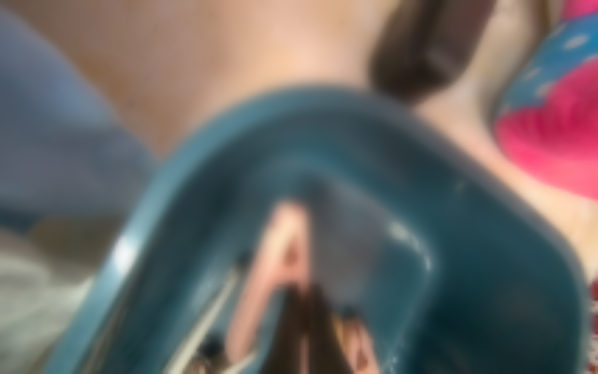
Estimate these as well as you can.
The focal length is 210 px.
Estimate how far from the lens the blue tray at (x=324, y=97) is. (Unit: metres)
About 0.057 metres.
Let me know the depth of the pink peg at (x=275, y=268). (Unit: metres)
About 0.080 metres.
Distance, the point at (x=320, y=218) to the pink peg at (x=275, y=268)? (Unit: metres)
About 0.048 metres.
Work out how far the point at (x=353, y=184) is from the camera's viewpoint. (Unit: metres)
About 0.120 metres.
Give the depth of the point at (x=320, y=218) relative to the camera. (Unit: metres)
About 0.121 metres.
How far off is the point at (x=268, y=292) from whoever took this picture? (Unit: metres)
About 0.079 metres.
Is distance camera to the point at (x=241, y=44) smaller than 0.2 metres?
Yes.
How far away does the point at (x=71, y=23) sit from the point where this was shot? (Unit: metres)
About 0.093 metres.
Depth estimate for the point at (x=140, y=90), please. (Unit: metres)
About 0.101 metres.
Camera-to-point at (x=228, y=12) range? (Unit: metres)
About 0.107 metres.
